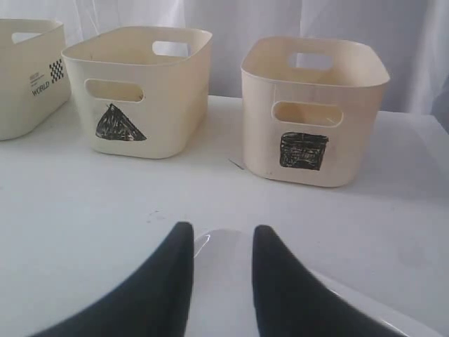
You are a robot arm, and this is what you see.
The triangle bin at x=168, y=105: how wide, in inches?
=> 9.2 in.
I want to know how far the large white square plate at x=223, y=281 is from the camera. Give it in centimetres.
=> 33.2 cm.
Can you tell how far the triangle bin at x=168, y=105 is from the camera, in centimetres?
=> 47.3 cm.
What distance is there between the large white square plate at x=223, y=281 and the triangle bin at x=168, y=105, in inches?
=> 9.7 in.
